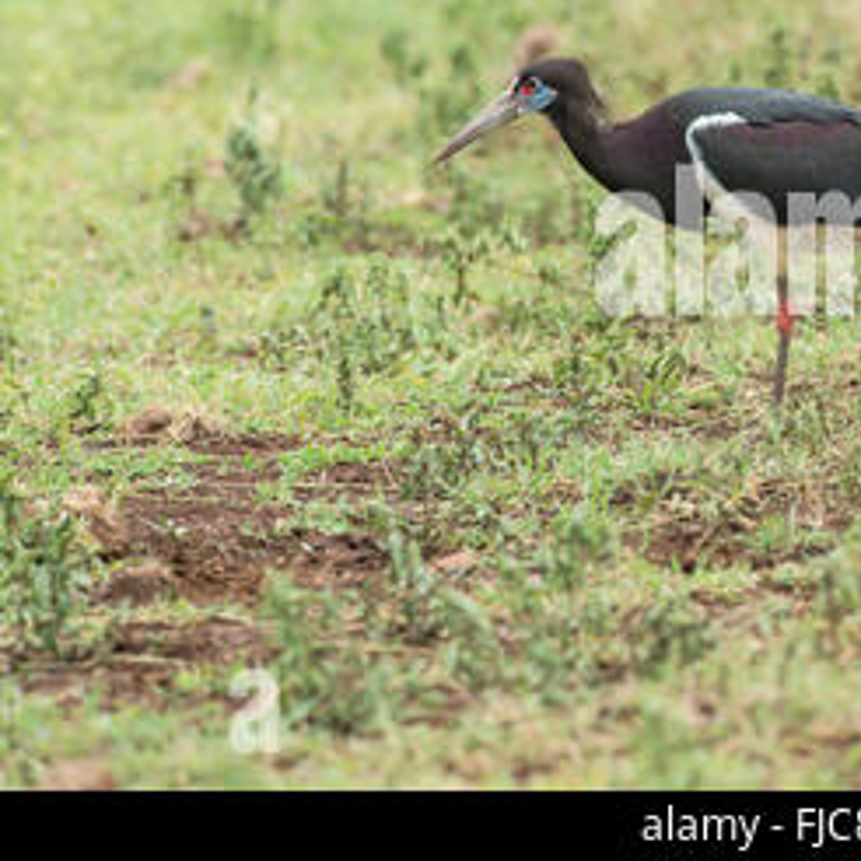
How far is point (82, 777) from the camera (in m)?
9.469
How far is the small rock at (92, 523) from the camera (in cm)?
1184.4
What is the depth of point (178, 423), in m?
13.555
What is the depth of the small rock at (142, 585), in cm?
1132.0
